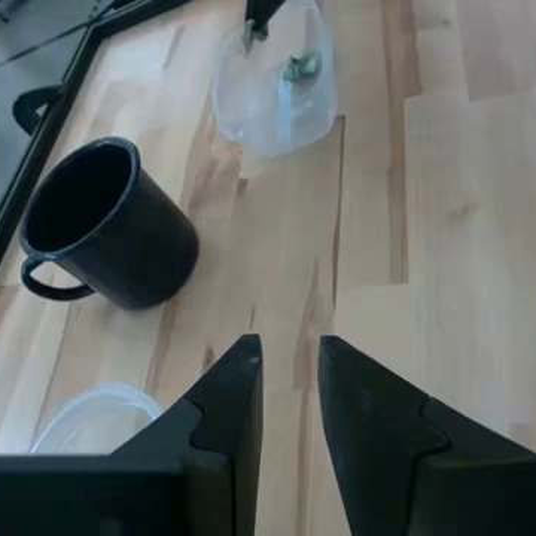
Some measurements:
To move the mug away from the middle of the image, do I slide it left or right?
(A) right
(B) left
(B)
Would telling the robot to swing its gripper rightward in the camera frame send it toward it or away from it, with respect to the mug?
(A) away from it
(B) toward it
(A)
